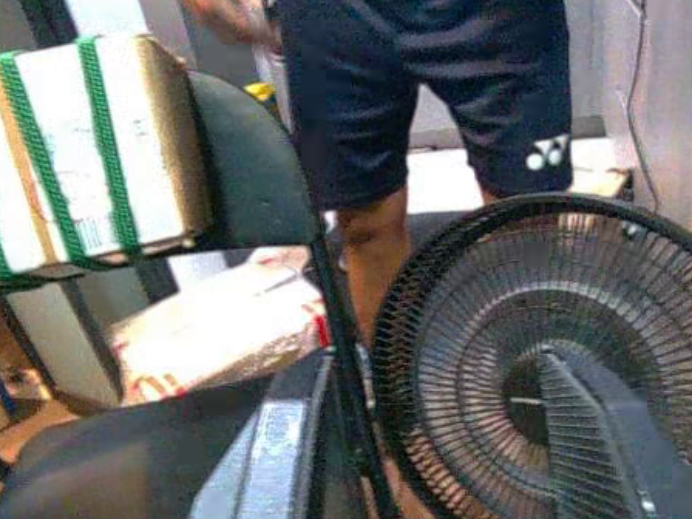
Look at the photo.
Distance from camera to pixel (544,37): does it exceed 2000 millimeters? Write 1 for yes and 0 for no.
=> 0
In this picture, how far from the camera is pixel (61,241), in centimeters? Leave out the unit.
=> 55
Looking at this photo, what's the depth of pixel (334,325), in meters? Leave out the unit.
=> 0.62
